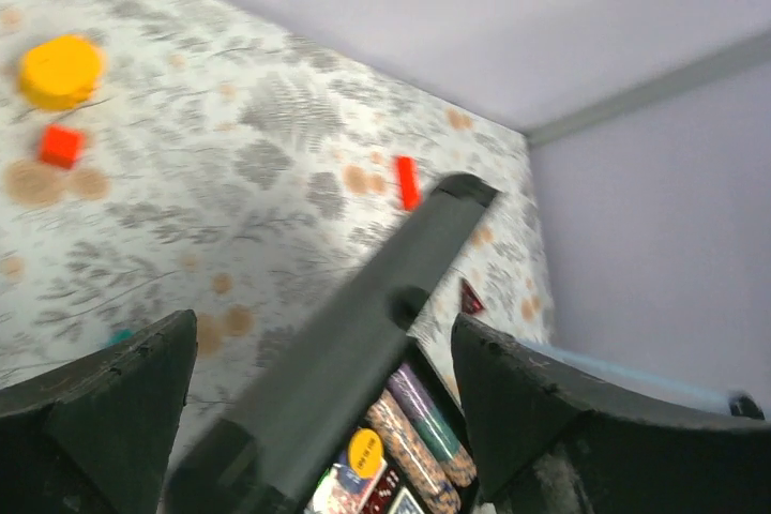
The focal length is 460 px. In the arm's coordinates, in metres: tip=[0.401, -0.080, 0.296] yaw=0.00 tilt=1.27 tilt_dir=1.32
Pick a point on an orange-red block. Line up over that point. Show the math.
Orange-red block: pixel (61, 144)
Where the gripper would land: (94, 370)
Gap right in the image ≈ -0.056 m
Gap up in the image ≈ 0.165 m
Image right, in the arm's axes = (cos(yaw), sin(yaw)) = (cos(0.00), sin(0.00)) = (1.000, 0.000)
Image up, in the arm's axes = (-sin(yaw), cos(yaw)) = (0.000, 1.000)
Move = gap right × image right + gap up × image up = -0.056 × (1.000, 0.000) + 0.165 × (0.000, 1.000) = (-0.056, 0.165) m
New position = tip + move = (0.401, -0.080) + (-0.056, 0.165) = (0.345, 0.085) m
Distance to move = √((-0.056)² + 0.165²) = 0.174 m
Lined up before moving (within 0.02 m)? 0.174 ≥ 0.02, so no
